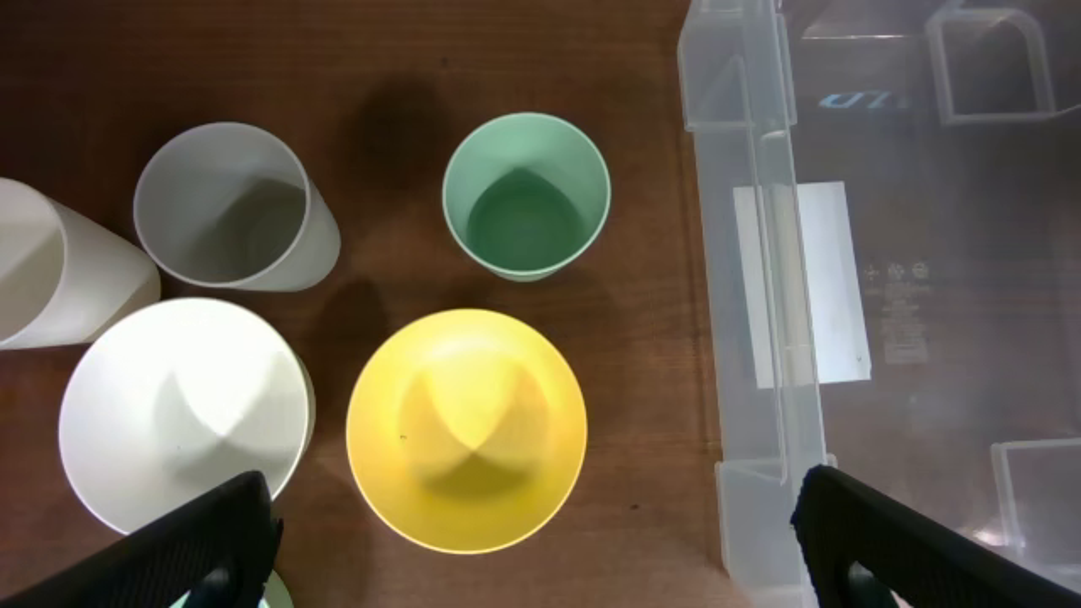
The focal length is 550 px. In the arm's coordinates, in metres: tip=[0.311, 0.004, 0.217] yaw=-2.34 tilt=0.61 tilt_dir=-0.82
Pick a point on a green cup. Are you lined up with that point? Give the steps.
Green cup: pixel (527, 186)
Where the gripper would land if it went straight down: (526, 422)
Error right in the image: about -0.001 m
Error up in the image: about 0.138 m
Image right, in the arm's axes = (cos(yaw), sin(yaw)) = (cos(-2.34), sin(-2.34)) = (-0.696, -0.718)
Image up, in the arm's axes = (-sin(yaw), cos(yaw)) = (0.718, -0.696)
Move = error right * image right + error up * image up = -0.001 * (-0.696, -0.718) + 0.138 * (0.718, -0.696) = (0.100, -0.095) m
Goal = tip + move = (0.311, 0.004) + (0.100, -0.095) = (0.411, -0.091) m
Distance to move = sqrt(0.100^2 + (-0.095)^2) = 0.138 m
Lined up (within 0.02 m)? 0.138 >= 0.02, so no
